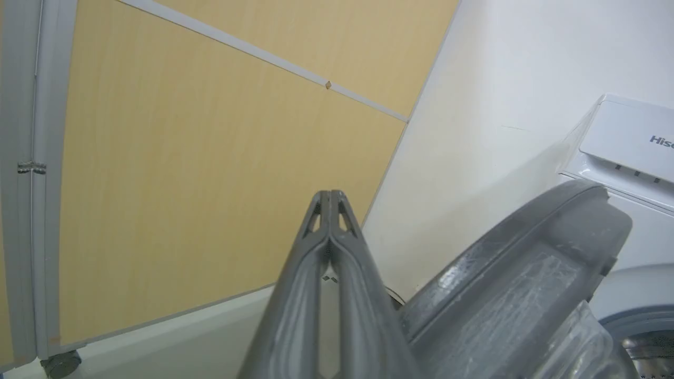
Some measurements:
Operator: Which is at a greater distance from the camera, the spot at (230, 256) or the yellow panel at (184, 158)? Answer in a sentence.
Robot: The spot at (230, 256) is deeper.
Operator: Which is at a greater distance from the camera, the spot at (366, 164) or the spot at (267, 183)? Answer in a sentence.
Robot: The spot at (366, 164) is deeper.
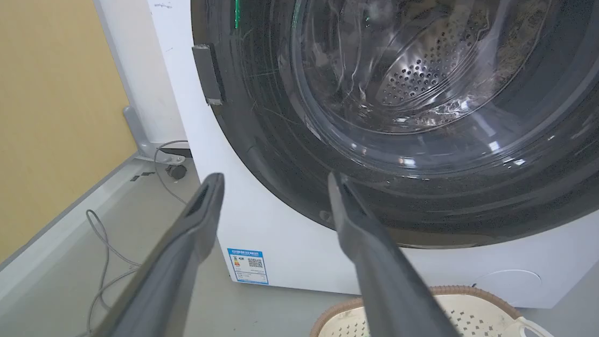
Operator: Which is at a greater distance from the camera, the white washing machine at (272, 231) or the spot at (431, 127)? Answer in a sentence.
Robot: The white washing machine at (272, 231) is deeper.
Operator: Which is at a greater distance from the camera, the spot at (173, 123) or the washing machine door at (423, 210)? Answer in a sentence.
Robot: The spot at (173, 123) is deeper.
